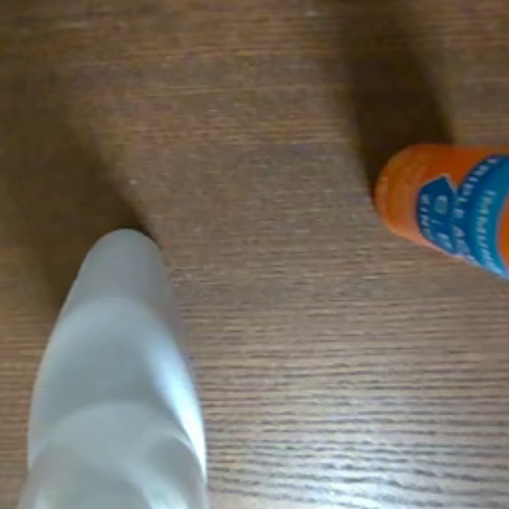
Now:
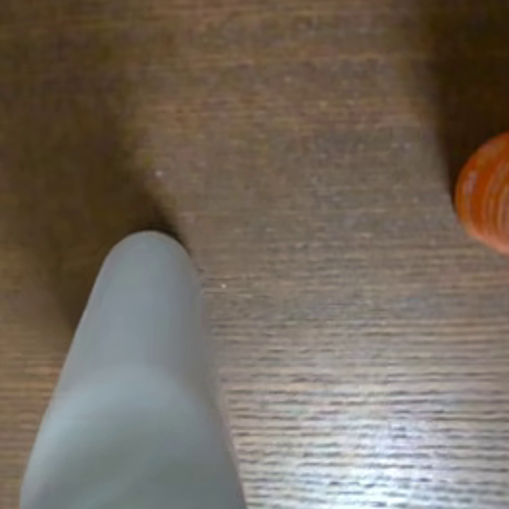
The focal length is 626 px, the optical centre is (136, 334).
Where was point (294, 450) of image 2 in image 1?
[254, 418]
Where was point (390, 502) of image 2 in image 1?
[338, 464]
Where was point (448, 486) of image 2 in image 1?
[386, 448]
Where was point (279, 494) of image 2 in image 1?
[243, 459]
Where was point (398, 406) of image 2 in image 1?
[340, 377]
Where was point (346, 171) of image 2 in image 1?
[286, 179]
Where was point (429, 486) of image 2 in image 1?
[370, 449]
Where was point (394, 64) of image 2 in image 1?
[319, 92]
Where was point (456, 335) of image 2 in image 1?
[383, 314]
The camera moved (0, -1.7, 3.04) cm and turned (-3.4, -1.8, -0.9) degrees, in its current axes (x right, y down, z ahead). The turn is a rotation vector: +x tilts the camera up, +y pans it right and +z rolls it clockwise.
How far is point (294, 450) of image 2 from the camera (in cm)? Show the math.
Same point in image 1: (254, 418)
Lens distortion: small
With the camera's turn undone = (254, 418) rotated by (3.4, 1.8, 0.9) degrees = (273, 383)
Parallax in y = 383 - 450 = -67 px
Pixels from centre = 383 - 334 = 49 px
Depth = (focal length × move down - pixels from centre × move ahead) / parallax = (626 × (-1.7) - 49 × 3.04) / (-67) = (-1064.2 - 148.96) / (-67) = -1213.16 / (-67) = 18.1 cm
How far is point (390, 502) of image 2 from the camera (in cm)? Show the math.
Same point in image 1: (338, 464)
Lens distortion: small
With the camera's turn undone = (338, 464) rotated by (3.4, 1.8, 0.9) degrees = (356, 430)
Parallax in y = 430 - 502 = -72 px
Pixels from centre = 430 - 334 = 96 px
Depth = (focal length × move down - pixels from centre × move ahead) / parallax = (626 × (-1.7) - 96 × 3.04) / (-72) = (-1064.2 - 291.84) / (-72) = -1356.04 / (-72) = 18.8 cm
